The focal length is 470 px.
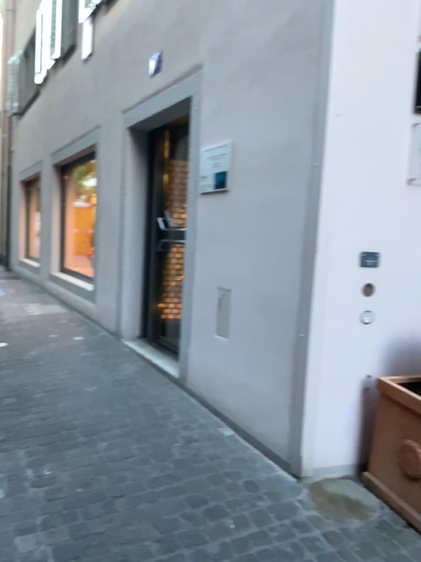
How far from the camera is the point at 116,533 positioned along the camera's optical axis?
1901mm

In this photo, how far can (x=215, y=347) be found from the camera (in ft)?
10.2

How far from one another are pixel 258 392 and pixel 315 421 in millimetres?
426

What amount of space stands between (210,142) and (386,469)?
2.21 meters

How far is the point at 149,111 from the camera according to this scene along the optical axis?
4.16m

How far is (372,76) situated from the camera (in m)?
2.23

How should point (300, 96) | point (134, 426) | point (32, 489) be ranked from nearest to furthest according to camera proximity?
point (32, 489), point (300, 96), point (134, 426)

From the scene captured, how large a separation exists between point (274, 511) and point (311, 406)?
0.51 m

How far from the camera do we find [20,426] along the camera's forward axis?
109 inches

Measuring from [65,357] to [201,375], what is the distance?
4.66 feet

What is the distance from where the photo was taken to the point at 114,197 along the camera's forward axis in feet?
16.1

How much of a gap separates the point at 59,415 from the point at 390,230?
7.26 ft

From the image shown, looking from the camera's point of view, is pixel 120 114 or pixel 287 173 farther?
pixel 120 114

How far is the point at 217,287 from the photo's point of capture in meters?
3.12

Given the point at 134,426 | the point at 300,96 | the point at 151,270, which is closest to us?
the point at 300,96

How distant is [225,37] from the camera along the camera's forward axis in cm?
302

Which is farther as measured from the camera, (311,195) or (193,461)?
(193,461)

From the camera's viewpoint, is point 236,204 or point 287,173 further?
point 236,204

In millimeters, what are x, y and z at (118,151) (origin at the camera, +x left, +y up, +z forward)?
(928, 1254, 4793)

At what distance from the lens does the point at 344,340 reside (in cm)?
233

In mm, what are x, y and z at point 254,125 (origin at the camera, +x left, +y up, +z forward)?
(-259, 867, 2729)

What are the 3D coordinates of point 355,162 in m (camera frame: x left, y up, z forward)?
(-0.70, 0.54, 2.25)

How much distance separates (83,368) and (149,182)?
189cm
